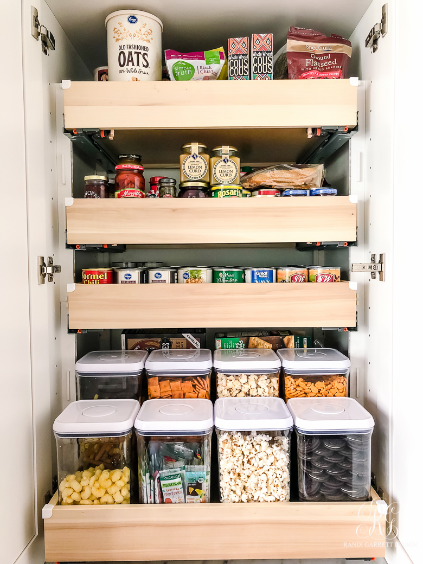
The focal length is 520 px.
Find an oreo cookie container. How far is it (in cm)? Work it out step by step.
Position in the image: (333, 449)
Edge pixels: (325, 398), (340, 501)
Size in pixels = sqrt((340 - 325)**2 + (501 - 398)**2) = 104 px
Actual size ~ 19.8 cm
Depth = focal length * actual size / size in pixels = 520 * 19.8 / 104 = 99.0 cm
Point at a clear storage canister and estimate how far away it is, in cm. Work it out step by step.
Position in the image: (96, 452)
Edge pixels: (90, 504), (101, 400)
Size in pixels = sqrt((101 - 90)**2 + (504 - 400)**2) = 105 px
Actual size ~ 20.1 cm
Depth = focal length * actual size / size in pixels = 520 * 20.1 / 105 = 99.5 cm
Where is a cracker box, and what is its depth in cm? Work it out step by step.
Position in the image: (262, 340)
Edge pixels: (214, 340), (310, 340)
Size in pixels = 310 - 214 = 96 px
Actual size ~ 23.2 cm
Depth = focal length * actual size / size in pixels = 520 * 23.2 / 96 = 125.7 cm
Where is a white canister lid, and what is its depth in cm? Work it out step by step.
Position in the image: (97, 417)
Edge pixels: (53, 424), (139, 410)
Size in pixels = sqrt((139 - 53)**2 + (424 - 410)**2) = 87 px
Actual size ~ 16.8 cm
Depth = focal length * actual size / size in pixels = 520 * 16.8 / 87 = 100.4 cm
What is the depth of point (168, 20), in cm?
112.6
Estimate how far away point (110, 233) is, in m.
1.081
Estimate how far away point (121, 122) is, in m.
1.062
